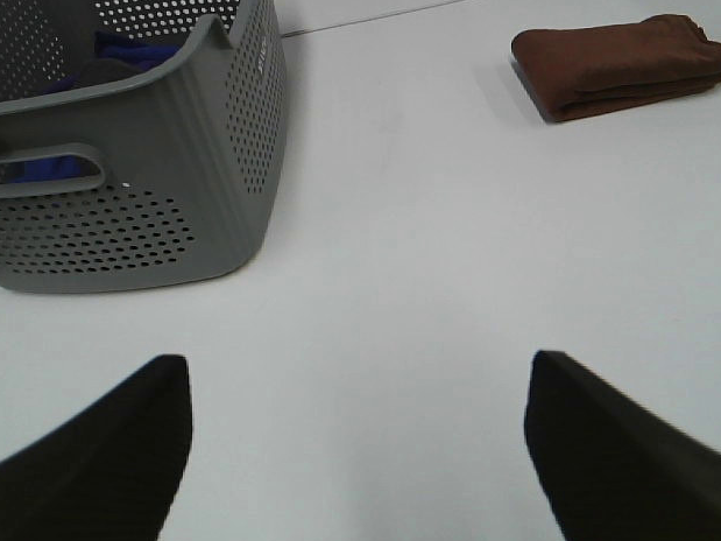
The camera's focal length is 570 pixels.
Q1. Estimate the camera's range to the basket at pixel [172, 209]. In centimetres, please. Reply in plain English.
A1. The basket at pixel [172, 209] sits 38.6 cm from the camera.

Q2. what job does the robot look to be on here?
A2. It looks like a laundry job, folding cloths or moving them between the basket and the table.

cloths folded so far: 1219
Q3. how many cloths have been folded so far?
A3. 1219 cloths have been folded so far.

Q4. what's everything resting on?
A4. a plain white tabletop

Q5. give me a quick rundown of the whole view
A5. A grey perforated plastic basket with dark blue fabric and something darker in it sits at the upper left. A folded dark brown cloth lies at the upper right, and the middle of the white surface is empty. Two black gripper fingers come in from the bottom corners.

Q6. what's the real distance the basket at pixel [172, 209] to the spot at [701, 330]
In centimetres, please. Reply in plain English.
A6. A straight line from the basket at pixel [172, 209] to the spot at [701, 330] would be 36.3 cm long.

